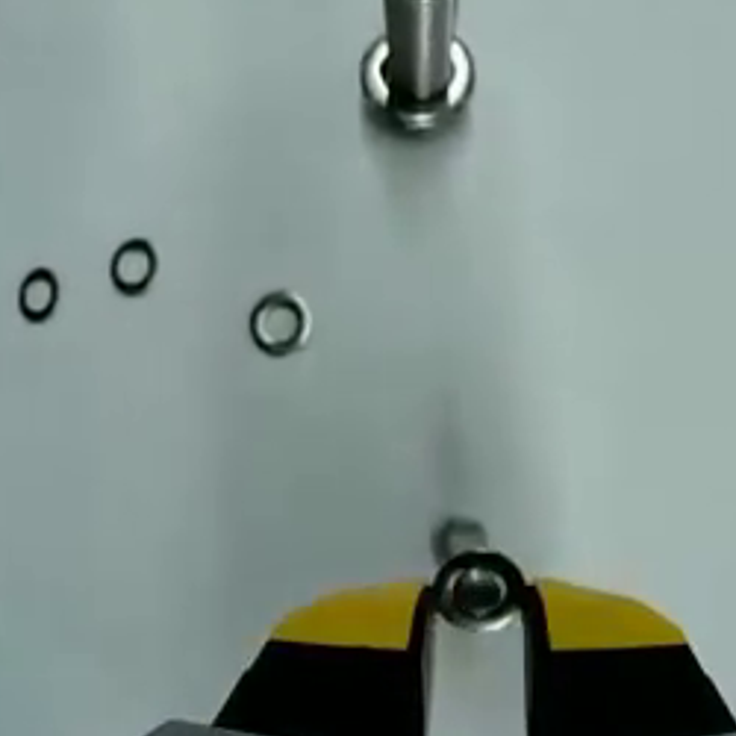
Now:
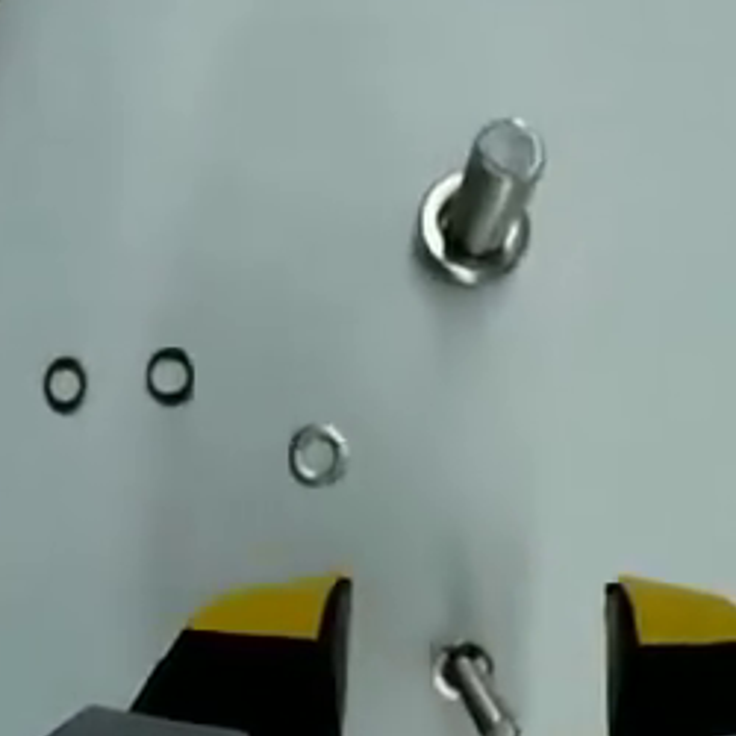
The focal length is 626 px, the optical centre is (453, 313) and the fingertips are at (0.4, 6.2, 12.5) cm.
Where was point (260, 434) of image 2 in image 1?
[222, 310]
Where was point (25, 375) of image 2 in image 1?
[2, 291]
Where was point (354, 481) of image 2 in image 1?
[320, 345]
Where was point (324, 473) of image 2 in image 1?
[288, 339]
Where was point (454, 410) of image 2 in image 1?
[418, 261]
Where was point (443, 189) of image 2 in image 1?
[384, 46]
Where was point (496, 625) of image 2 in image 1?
[491, 490]
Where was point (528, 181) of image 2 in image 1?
out of view
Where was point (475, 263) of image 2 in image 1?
[423, 108]
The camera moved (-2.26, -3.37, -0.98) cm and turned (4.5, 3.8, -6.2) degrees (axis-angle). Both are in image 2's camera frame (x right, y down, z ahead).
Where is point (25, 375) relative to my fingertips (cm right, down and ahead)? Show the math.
Same point in image 1: (2, 291)
Lens distortion: too large to triangulate
Depth by eye ~ 18.2 cm
Right of the camera ~ -15.0 cm
Down from the camera ~ 2.2 cm
From the fingertips = (right, down, depth) - fingertips = (-15.0, 2.2, 18.2) - (0.4, 6.2, 12.5) = (-15.4, -4.0, 5.7) cm
If I closed now, would that point be between the fingertips? no
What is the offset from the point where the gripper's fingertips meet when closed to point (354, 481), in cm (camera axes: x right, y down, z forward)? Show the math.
Same point in image 1: (320, 345)
Lens distortion: small
With the camera's turn undone = (320, 345) rotated by (-4.5, -3.8, 6.2) degrees = (270, 378)
Parallax in y = 378 - 481 = -103 px
Pixels from centre = 378 - 313 = 65 px
Depth = (focal length * move down - pixels from centre * move ahead) / parallax = (626 * (-3.37) - 65 * (-0.98)) / (-103) = (-2109.62 - (-63.7)) / (-103) = -2045.92 / (-103) = 19.9 cm
Right of the camera ~ -3.2 cm
Down from the camera ~ 5.5 cm
From the fingertips = (right, down, depth) - fingertips = (-3.2, 5.5, 19.9) - (0.4, 6.2, 12.5) = (-3.6, -0.7, 7.4) cm
If I closed now, would that point be between the fingertips? no
